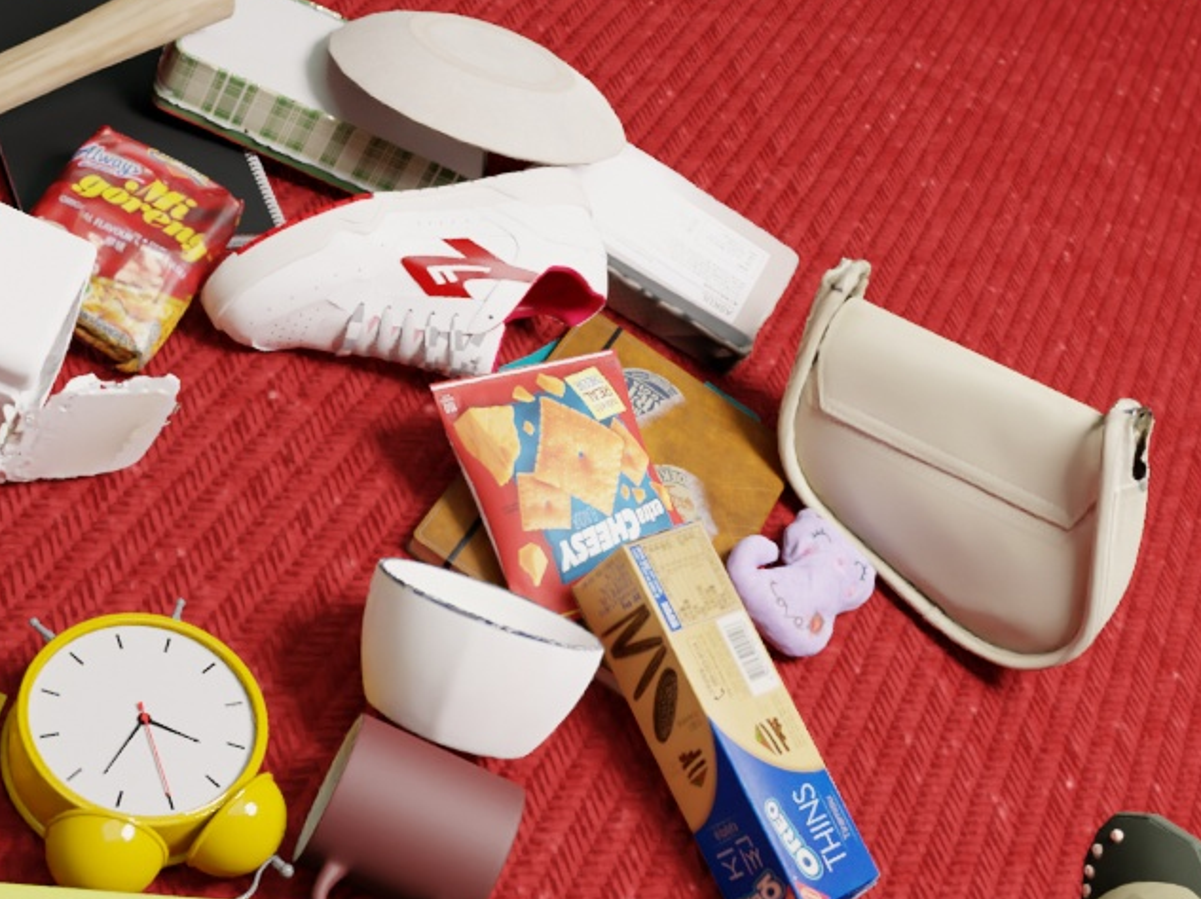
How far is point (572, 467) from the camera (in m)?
0.932
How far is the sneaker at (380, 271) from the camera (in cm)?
98.2
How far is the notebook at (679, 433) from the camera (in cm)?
100.8
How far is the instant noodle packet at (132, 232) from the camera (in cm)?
93.5
